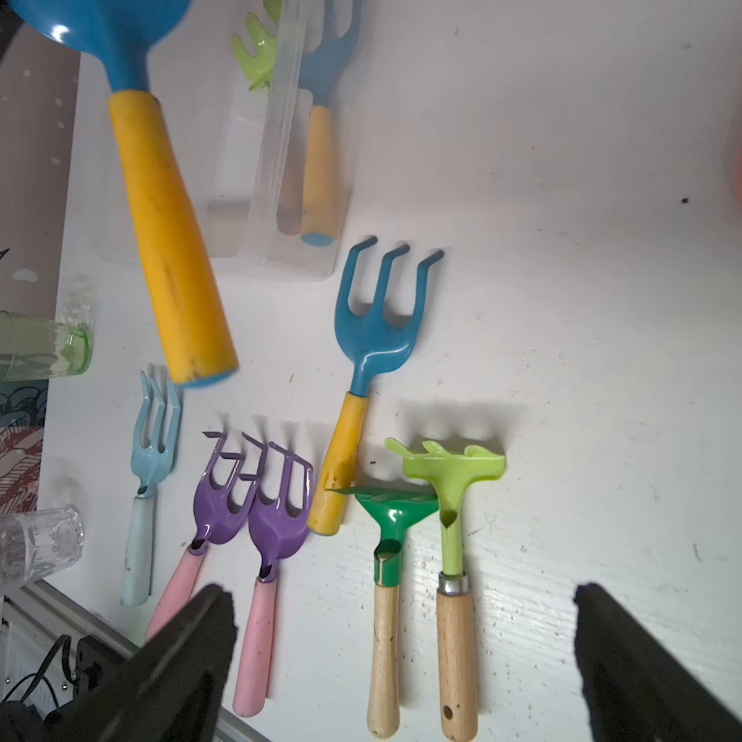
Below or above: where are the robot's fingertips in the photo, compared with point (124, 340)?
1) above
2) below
2
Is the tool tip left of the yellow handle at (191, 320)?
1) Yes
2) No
2
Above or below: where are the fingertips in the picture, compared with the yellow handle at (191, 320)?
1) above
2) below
2
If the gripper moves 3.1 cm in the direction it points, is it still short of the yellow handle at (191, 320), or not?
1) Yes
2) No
1
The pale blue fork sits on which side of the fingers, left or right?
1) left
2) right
1
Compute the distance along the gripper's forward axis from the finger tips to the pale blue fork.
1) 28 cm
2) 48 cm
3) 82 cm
1
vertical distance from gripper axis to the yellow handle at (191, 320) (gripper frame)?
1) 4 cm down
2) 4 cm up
2
